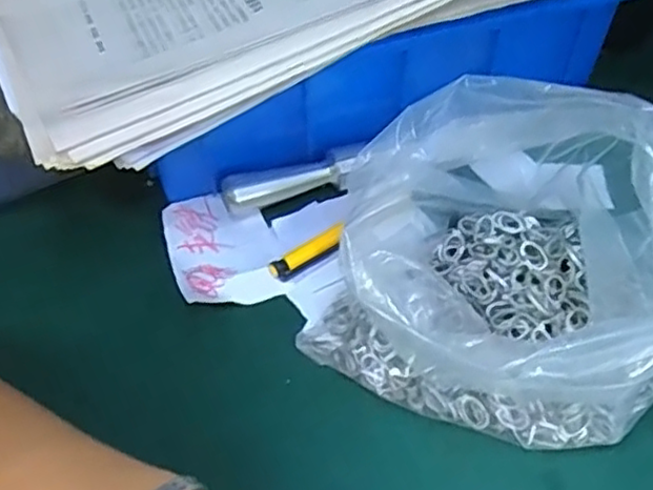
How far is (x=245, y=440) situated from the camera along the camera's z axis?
0.31 metres

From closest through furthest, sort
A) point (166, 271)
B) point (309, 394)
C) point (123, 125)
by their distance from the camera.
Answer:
1. point (123, 125)
2. point (309, 394)
3. point (166, 271)

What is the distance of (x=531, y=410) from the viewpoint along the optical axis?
0.29 metres

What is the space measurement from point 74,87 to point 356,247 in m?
0.15

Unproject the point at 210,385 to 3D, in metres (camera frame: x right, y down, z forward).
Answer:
(-0.052, 0.063, 0.319)

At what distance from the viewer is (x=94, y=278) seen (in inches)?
13.84

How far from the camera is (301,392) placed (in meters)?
0.32

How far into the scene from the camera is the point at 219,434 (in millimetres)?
308

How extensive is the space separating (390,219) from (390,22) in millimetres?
95

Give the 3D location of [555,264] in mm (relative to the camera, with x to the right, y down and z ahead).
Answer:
(108, 9, 327)

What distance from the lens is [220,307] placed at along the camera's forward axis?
13.38 inches

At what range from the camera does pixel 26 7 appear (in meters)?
0.34

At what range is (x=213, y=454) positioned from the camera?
304 mm

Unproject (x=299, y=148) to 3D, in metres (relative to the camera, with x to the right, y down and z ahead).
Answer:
(-0.015, -0.052, 0.382)

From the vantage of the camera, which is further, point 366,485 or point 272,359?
point 272,359

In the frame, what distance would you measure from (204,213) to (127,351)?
84 millimetres

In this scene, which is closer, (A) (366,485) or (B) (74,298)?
(A) (366,485)

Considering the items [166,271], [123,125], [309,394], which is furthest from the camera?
[166,271]

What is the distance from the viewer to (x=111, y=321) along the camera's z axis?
33.5cm

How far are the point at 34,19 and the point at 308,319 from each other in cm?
19.0

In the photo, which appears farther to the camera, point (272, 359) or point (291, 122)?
point (291, 122)

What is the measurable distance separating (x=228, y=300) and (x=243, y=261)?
0.02m

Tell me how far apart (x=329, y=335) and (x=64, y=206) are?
0.543 ft
